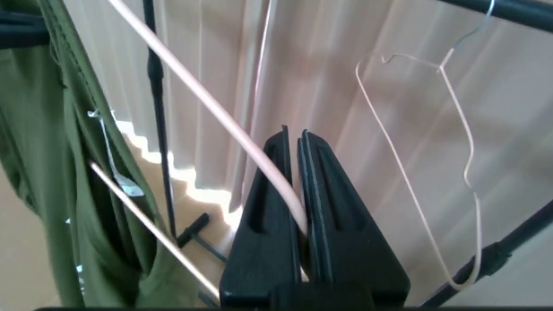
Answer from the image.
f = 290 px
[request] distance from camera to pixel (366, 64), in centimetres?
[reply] Roughly 64.1 centimetres
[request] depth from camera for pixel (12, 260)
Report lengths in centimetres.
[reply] Roughly 103.4 centimetres
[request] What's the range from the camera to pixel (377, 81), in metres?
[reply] Roughly 0.652 metres
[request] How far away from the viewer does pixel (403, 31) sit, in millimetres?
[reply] Roughly 574 millimetres
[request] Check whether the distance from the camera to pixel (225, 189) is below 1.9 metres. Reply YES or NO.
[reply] YES
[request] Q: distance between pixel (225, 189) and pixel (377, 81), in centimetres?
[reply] Roughly 74.4 centimetres
